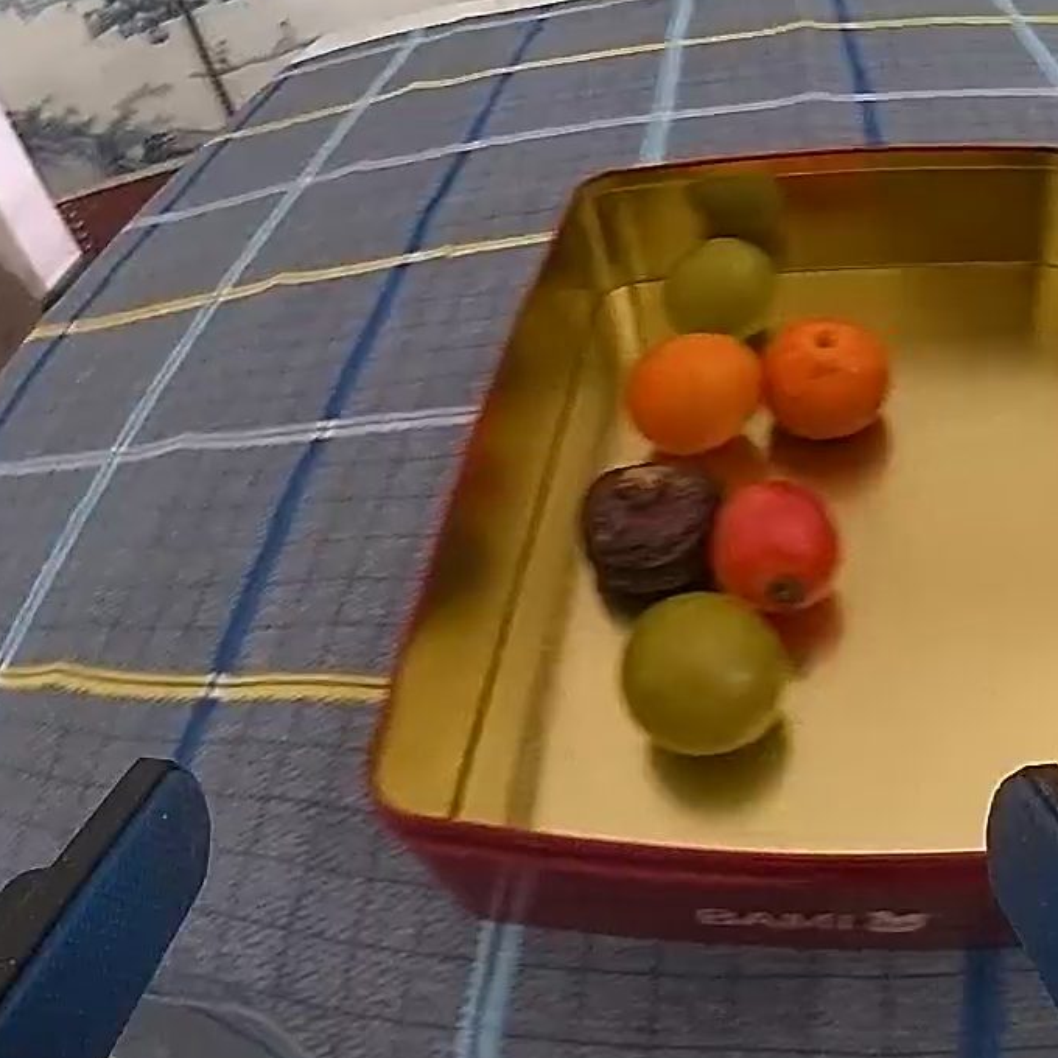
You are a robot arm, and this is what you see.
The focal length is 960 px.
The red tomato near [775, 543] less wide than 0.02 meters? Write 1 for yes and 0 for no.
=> 0
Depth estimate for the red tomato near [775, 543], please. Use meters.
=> 0.223 meters
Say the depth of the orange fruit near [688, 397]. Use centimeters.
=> 26.6 centimeters
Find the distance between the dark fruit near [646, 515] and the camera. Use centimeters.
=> 24.2 centimeters
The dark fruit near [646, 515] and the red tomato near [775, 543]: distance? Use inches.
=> 1.4 inches
